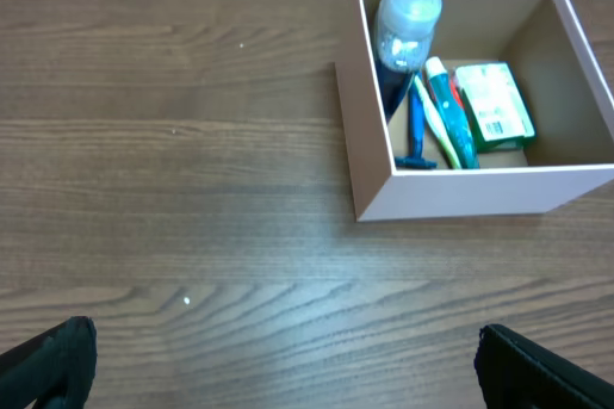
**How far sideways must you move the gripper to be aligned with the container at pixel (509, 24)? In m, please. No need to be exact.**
right 0.22

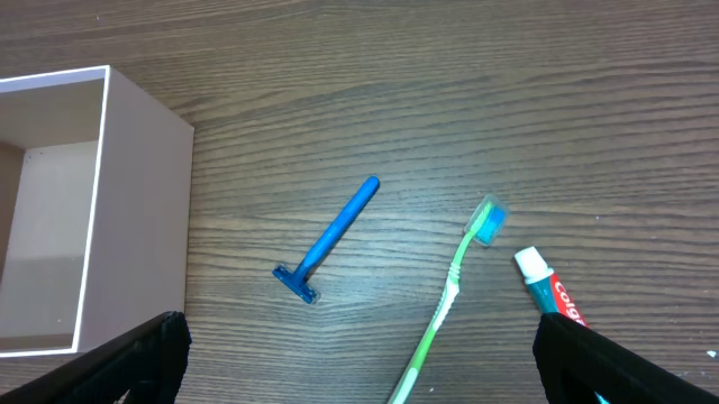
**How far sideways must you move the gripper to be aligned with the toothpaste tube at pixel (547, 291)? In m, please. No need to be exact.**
right 0.13

